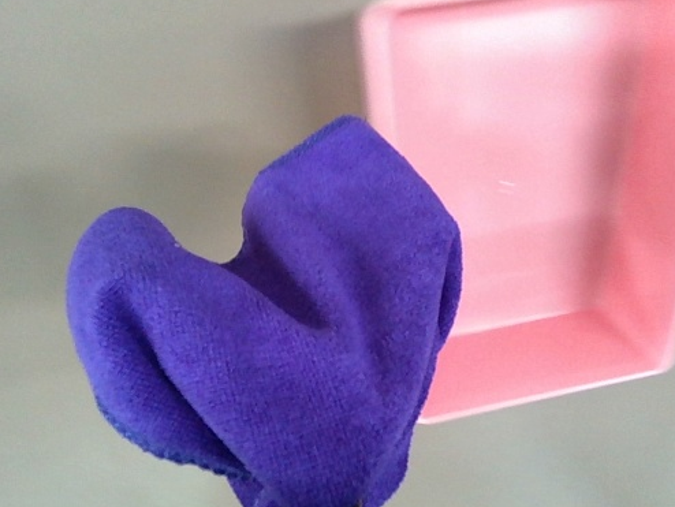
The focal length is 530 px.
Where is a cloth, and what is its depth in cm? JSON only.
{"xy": [273, 369], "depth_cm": 12.9}
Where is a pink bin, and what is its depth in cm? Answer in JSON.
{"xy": [566, 107], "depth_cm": 43.4}
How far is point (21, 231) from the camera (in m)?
0.41
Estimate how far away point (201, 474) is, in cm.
58.5
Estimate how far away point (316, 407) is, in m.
0.13
